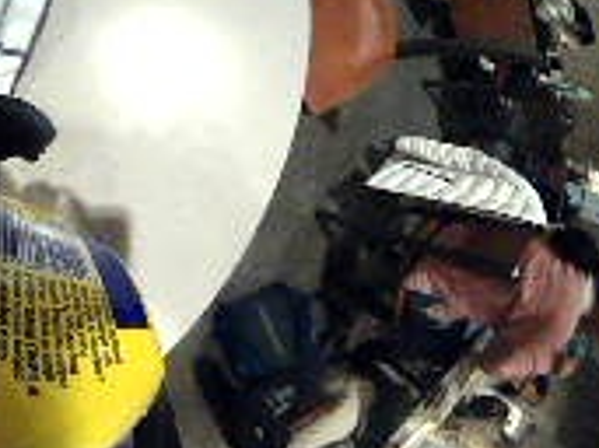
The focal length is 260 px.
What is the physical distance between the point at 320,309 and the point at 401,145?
35.81 inches

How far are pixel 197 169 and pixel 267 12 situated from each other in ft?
0.40

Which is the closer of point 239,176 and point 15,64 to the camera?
point 15,64

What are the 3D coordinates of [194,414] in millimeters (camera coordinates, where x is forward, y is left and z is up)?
(1111, 488, -1022)

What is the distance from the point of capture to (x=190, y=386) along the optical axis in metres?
1.08

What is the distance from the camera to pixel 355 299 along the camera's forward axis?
55.05 inches

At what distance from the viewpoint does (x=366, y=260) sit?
4.983 ft

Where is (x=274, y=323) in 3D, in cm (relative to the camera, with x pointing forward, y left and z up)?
(115.3, 9.4, -44.9)

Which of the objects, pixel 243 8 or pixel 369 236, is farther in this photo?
pixel 369 236

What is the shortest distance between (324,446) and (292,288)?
71.8 cm

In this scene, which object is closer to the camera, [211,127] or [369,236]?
[211,127]

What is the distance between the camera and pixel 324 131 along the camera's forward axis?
116.8 centimetres

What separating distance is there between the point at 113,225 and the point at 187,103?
0.287ft

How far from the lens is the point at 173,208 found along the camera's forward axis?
0.15 metres

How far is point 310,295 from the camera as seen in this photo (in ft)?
4.52

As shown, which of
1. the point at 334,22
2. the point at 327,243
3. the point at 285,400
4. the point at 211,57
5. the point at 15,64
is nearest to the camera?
the point at 15,64

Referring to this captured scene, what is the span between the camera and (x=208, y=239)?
0.564 ft

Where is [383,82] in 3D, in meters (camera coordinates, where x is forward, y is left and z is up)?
(1.310, -0.471, 0.721)

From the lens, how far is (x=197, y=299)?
180mm

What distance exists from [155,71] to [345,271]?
58.26 inches

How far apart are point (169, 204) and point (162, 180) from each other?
1.6cm

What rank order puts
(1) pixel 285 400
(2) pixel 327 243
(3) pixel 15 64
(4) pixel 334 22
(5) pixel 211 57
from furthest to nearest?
(2) pixel 327 243 → (1) pixel 285 400 → (4) pixel 334 22 → (5) pixel 211 57 → (3) pixel 15 64

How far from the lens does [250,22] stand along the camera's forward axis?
149 millimetres
